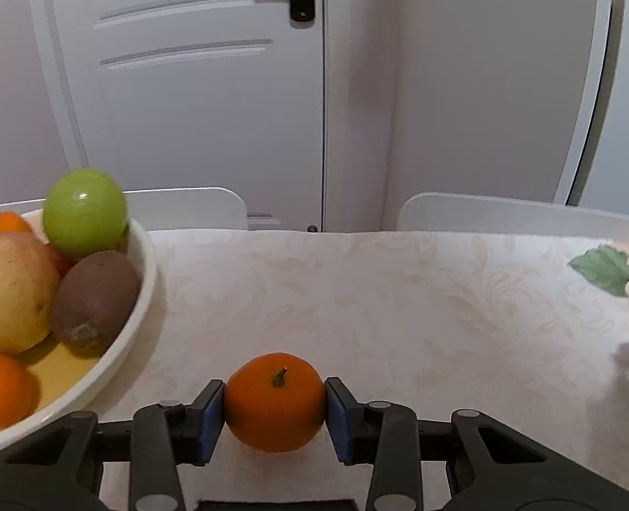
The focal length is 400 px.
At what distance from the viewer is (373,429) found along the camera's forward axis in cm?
10.2

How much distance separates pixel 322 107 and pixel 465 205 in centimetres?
89.9

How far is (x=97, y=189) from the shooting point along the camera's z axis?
7.94 inches

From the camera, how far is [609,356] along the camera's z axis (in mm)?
200

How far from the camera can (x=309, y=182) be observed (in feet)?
4.025

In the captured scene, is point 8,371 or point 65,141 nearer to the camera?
point 8,371

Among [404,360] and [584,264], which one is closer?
[404,360]

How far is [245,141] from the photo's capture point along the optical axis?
1138mm

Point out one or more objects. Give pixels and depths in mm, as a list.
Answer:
- white bowl (130, 323): 169 mm
- pale floral tablecloth (417, 301): 233 mm
- orange fruit (275, 401): 125 mm

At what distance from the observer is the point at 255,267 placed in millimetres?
251

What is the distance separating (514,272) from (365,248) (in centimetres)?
10.8

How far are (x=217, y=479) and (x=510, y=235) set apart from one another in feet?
0.837

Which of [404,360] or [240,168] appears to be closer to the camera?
[404,360]

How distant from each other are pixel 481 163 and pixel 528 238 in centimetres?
28.9

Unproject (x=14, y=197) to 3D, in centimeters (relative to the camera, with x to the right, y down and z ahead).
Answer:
(-79.9, -18.1, 86.4)

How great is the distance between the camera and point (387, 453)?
7.8 cm

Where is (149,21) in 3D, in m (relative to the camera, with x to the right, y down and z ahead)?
(-0.425, -0.650, 0.899)

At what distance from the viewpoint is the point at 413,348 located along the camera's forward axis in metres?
0.206
